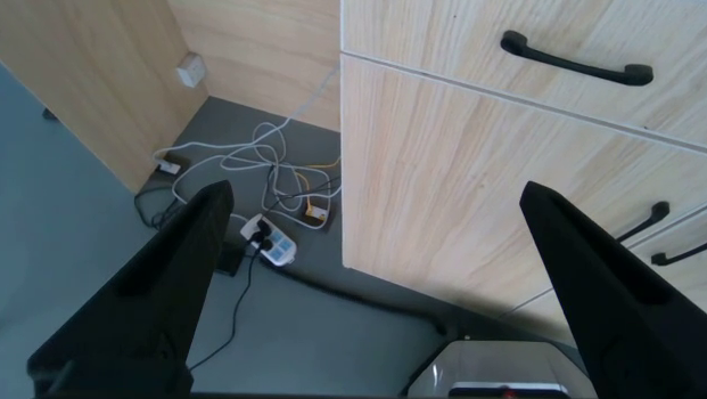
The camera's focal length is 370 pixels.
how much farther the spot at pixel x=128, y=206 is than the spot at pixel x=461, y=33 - 76 centimetres
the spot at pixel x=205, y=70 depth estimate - 120 centimetres
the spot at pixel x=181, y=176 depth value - 115 centimetres
